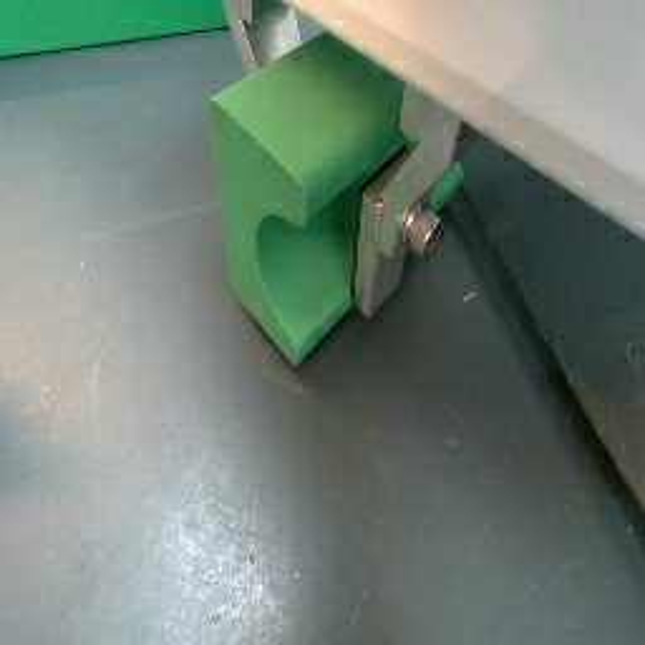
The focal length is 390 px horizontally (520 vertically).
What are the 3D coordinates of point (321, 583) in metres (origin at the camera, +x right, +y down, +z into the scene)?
(0.002, 0.055, 0.110)

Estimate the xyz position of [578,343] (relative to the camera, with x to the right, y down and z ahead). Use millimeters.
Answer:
(90, 5, 133)

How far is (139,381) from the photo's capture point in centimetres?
13.4

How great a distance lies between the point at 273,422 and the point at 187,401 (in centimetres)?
2.9

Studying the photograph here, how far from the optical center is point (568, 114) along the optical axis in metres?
0.061

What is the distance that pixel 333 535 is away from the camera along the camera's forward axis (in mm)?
116

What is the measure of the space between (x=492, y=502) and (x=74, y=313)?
153mm

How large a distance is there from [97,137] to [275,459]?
0.151m

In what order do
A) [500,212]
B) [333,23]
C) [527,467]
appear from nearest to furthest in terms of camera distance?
[333,23]
[527,467]
[500,212]

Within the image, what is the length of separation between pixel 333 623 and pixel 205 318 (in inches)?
3.45

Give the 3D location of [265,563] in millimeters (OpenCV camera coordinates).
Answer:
(-14, 52, 112)

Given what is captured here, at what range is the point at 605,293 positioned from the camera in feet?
0.424

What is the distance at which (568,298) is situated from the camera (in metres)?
0.137

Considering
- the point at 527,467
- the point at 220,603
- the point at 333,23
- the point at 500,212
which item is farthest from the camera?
the point at 500,212

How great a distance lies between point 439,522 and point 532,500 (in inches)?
1.23

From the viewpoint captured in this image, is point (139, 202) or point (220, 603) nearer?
point (220, 603)

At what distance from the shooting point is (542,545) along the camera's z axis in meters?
0.117

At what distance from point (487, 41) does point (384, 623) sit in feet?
0.347

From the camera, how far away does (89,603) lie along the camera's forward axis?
105mm

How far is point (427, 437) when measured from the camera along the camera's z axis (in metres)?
0.130

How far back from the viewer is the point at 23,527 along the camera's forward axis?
0.112 m

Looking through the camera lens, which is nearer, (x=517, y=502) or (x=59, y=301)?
(x=517, y=502)

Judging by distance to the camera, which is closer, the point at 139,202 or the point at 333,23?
the point at 333,23
